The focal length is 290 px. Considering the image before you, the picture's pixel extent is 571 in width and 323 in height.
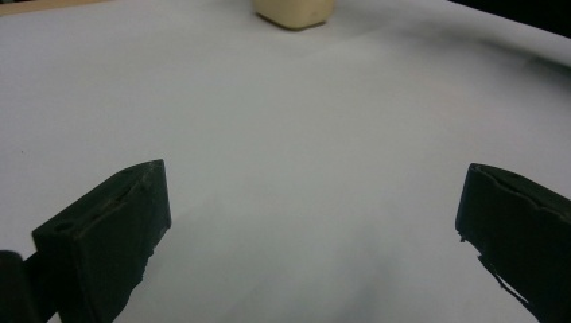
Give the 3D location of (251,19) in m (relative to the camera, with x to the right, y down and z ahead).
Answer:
(-0.042, -0.175, 0.358)

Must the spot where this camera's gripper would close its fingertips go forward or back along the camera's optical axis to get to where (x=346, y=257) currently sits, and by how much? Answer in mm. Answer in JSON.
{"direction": "forward", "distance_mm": 36}

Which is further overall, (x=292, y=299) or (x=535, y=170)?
(x=535, y=170)

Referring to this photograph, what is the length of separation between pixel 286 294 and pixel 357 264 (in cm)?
4.0

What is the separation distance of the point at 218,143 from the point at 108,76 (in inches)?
4.83

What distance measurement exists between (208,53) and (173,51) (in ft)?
0.108

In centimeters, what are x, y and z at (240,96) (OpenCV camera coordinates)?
(-3.7, -5.4, 23.9)

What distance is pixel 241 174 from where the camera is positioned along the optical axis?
180 millimetres

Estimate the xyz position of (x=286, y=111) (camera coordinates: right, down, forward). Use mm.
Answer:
(0, -40, 232)

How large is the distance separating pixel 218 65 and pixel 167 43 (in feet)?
0.216

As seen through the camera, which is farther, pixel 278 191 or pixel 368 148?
pixel 368 148

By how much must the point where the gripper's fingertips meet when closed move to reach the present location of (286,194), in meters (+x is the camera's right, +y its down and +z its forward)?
(-0.009, 0.012, 0.060)

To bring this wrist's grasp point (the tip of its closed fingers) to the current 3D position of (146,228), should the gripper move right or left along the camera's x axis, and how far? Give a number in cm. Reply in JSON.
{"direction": "left", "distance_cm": 4.5}

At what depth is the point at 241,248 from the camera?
0.479ft

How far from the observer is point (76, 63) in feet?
0.803

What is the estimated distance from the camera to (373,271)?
146mm

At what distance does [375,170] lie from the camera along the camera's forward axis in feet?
0.643

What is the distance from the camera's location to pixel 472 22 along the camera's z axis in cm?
45.3

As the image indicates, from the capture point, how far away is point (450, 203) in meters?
0.183

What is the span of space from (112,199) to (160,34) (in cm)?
29.3

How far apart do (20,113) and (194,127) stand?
0.375 feet

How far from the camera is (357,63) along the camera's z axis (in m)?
0.305

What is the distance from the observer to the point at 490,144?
23.2 cm

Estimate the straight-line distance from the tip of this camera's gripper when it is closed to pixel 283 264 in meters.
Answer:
0.053

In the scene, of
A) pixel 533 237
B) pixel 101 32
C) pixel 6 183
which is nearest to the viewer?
pixel 533 237

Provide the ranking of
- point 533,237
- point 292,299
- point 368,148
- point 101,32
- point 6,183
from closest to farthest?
point 533,237
point 292,299
point 6,183
point 368,148
point 101,32

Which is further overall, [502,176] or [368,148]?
[368,148]
